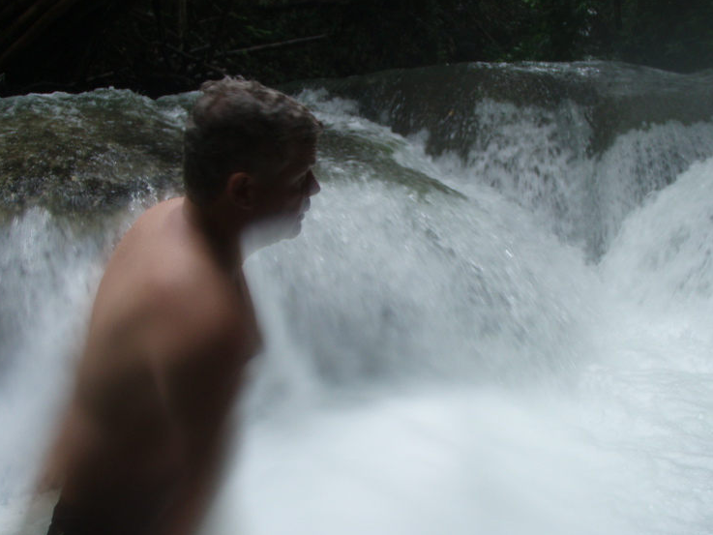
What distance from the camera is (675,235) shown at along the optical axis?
181 inches

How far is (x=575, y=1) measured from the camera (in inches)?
316

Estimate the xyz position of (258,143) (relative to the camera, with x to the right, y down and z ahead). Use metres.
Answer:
(-0.17, -0.22, 1.25)

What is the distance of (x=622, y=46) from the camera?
313 inches

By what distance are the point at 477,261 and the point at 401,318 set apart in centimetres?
71

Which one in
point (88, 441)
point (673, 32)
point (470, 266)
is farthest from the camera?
point (673, 32)

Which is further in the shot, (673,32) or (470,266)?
(673,32)

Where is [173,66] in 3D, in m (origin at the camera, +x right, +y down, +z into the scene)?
(-1.73, -1.92, 6.83)

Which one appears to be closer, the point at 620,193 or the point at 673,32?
the point at 620,193

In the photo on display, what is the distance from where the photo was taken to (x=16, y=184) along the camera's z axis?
3.12 meters

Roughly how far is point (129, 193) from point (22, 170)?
46 centimetres

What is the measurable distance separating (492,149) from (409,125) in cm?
80

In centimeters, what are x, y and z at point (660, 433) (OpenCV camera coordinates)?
(130, 71, 297)

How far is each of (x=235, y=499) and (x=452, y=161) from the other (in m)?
4.32

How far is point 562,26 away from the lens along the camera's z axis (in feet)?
26.7

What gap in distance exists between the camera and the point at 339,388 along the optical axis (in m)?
3.12

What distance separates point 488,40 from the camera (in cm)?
895

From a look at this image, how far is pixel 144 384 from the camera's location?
113cm

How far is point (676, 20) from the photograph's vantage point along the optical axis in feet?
25.6

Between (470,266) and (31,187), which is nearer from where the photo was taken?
(31,187)

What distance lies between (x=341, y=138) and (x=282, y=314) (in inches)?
91.2

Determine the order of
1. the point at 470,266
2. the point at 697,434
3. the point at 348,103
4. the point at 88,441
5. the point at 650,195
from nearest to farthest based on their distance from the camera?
the point at 88,441 → the point at 697,434 → the point at 470,266 → the point at 650,195 → the point at 348,103

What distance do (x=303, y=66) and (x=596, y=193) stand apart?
15.0ft
